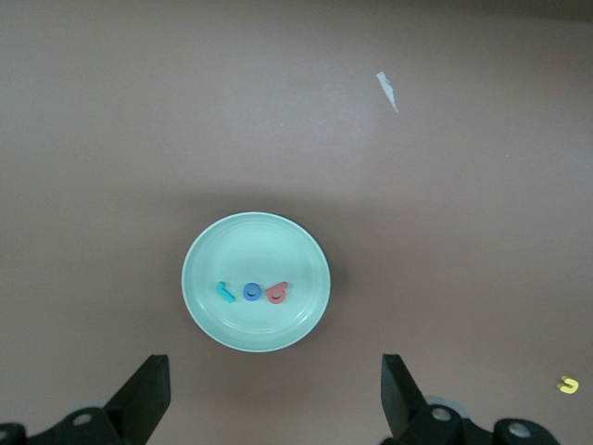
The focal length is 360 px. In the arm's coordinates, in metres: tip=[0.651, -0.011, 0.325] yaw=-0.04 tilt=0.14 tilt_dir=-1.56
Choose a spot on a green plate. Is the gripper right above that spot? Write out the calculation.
Green plate: pixel (255, 249)
Spot straight below the gripper: (289, 219)
Offset right in the picture ≈ -0.049 m
Offset up in the picture ≈ -0.045 m
Picture right, in the arm's axes = (cos(yaw), sin(yaw)) = (cos(-0.04), sin(-0.04)) = (0.999, -0.040)
Picture up, in the arm's axes = (-sin(yaw), cos(yaw)) = (0.040, 0.999)
Move = offset right * picture right + offset up * picture up = -0.049 * (0.999, -0.040) + (-0.045) * (0.040, 0.999) = (-0.051, -0.043) m
Goal = tip + move = (0.651, -0.011) + (-0.051, -0.043) = (0.600, -0.054) m
Distance to move = sqrt((-0.051)^2 + (-0.043)^2) = 0.067 m
Lined up (within 0.02 m)? 0.067 >= 0.02, so no
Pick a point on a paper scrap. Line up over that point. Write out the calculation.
Paper scrap: pixel (386, 89)
Spot straight below the gripper: (289, 219)
Offset right in the picture ≈ 0.130 m
Offset up in the picture ≈ 0.162 m
Picture right, in the arm's axes = (cos(yaw), sin(yaw)) = (cos(-0.04), sin(-0.04)) = (0.999, -0.040)
Picture up, in the arm's axes = (-sin(yaw), cos(yaw)) = (0.040, 0.999)
Move = offset right * picture right + offset up * picture up = 0.130 * (0.999, -0.040) + 0.162 * (0.040, 0.999) = (0.136, 0.157) m
Goal = tip + move = (0.651, -0.011) + (0.136, 0.157) = (0.787, 0.146) m
Distance to move = sqrt(0.136^2 + 0.157^2) = 0.208 m
Lined up before moving (within 0.02 m)? 0.208 >= 0.02, so no
